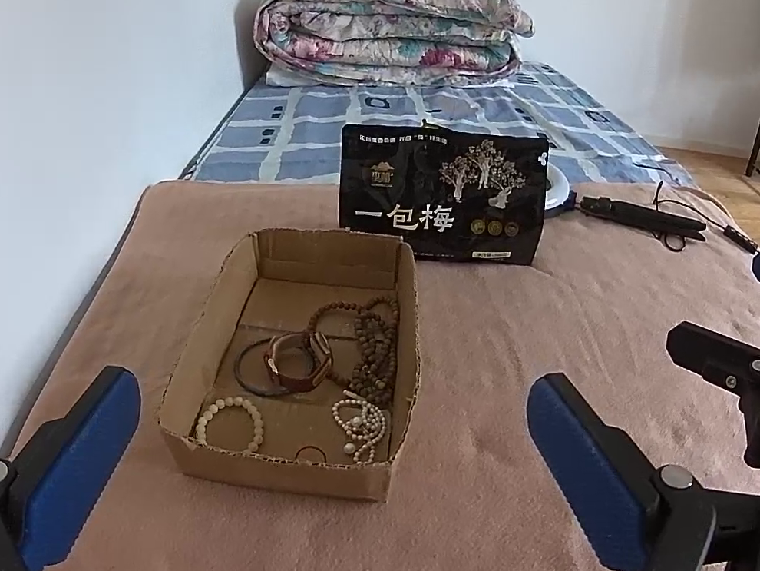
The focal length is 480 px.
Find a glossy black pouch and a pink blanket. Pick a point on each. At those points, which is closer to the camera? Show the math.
Glossy black pouch: pixel (443, 208), depth ≈ 52.1 cm
Pink blanket: pixel (480, 522), depth ≈ 28.1 cm
Depths: 28.1 < 52.1
Closer: pink blanket
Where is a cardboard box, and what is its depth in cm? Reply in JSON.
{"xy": [204, 360], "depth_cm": 38.0}
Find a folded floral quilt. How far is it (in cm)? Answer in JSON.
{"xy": [389, 23], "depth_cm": 113.5}
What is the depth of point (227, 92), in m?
1.092
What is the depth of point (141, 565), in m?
0.255
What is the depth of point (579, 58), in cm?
157.5
